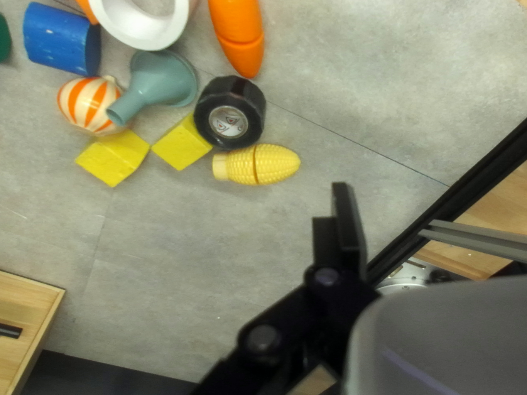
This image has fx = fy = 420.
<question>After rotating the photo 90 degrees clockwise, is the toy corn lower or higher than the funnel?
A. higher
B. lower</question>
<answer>B</answer>
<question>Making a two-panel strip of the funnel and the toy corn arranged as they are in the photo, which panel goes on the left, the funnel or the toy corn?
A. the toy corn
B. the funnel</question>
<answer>B</answer>
